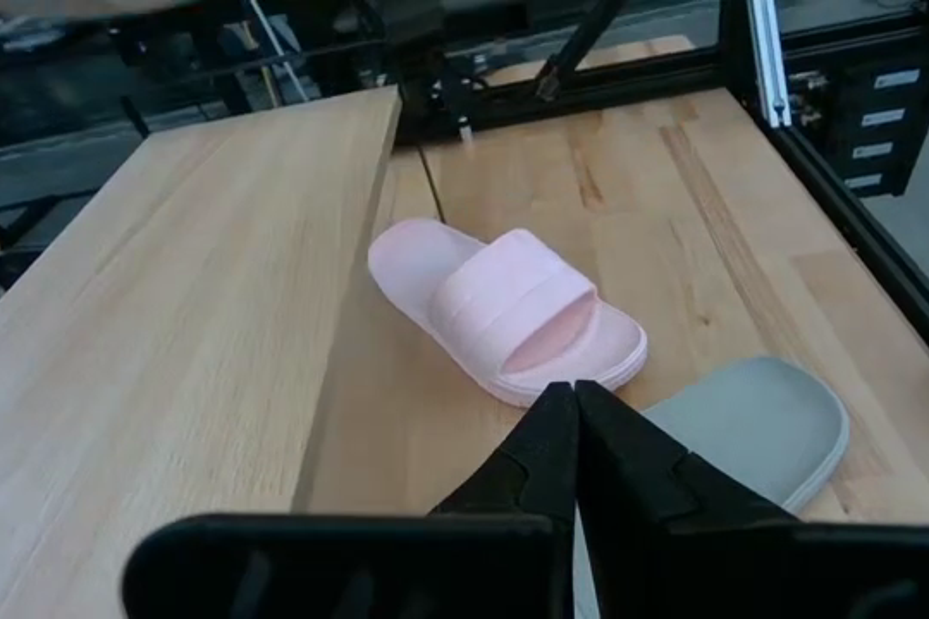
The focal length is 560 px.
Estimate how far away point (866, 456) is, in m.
0.305
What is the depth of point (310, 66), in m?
0.928
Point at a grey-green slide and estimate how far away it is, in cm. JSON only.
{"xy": [759, 418], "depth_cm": 30.4}
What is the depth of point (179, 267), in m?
0.284
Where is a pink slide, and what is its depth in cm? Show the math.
Pixel: (511, 310)
Endpoints: (456, 361), (554, 252)
Apparent size = √((554 − 456)² + (361 − 252)²) = 147 px
Real size ≈ 10.0 cm
Depth = focal length × real size ÷ apparent size = 560 × 10.0 ÷ 147 = 38.1 cm
